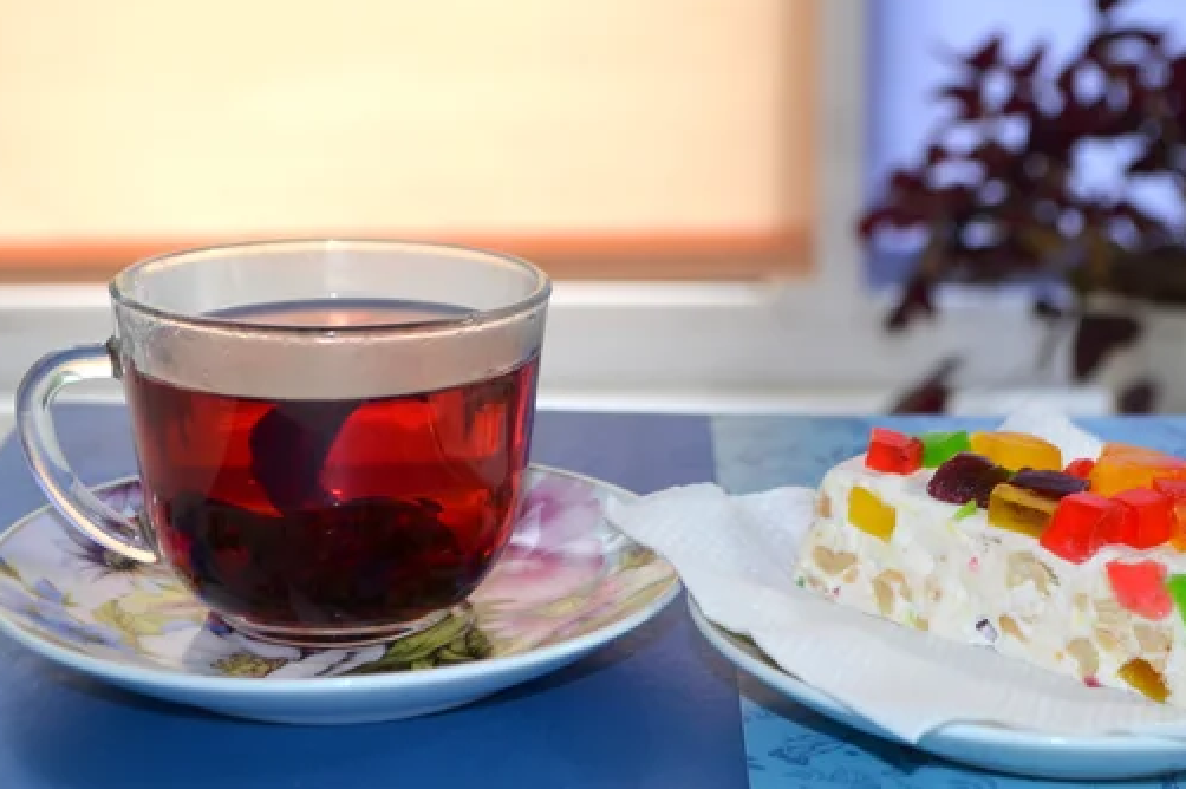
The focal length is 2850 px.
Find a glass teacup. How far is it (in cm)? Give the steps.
Position in the image: (315, 426)
Edges: (27, 450), (532, 412)
Size in the image = √((532 - 27)² + (450 - 412)²) = 506 px
Physical size ≈ 10.3 cm
Depth = focal length × physical size / size in the image = 2850 × 10.3 / 506 = 58.0 cm
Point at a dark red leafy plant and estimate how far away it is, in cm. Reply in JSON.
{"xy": [1173, 133], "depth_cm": 119.3}
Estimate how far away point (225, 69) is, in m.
1.49
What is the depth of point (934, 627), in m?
0.60
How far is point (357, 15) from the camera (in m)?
1.47
